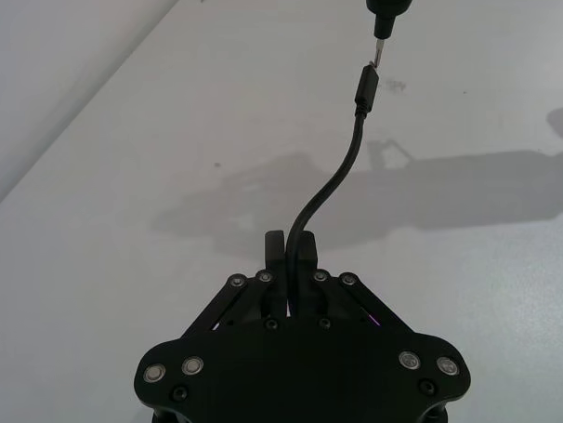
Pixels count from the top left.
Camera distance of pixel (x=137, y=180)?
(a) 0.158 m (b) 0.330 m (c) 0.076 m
b
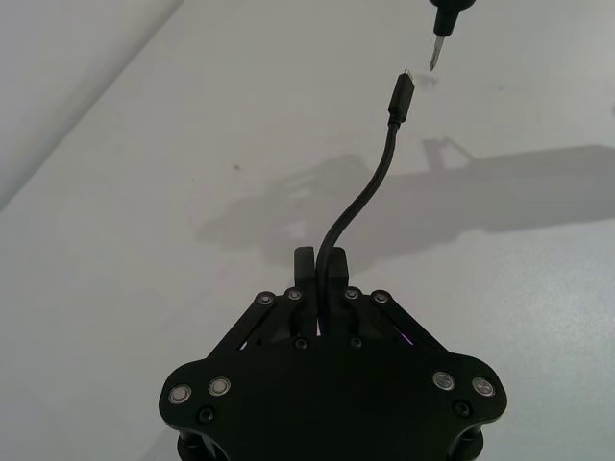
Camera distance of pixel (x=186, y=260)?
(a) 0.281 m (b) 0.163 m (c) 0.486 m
a
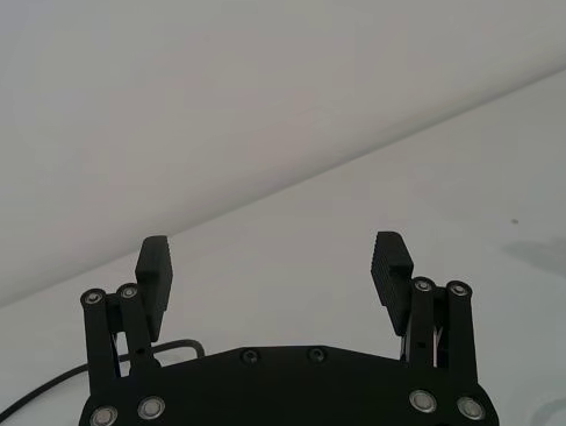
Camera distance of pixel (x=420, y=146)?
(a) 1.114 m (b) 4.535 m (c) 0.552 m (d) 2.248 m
c
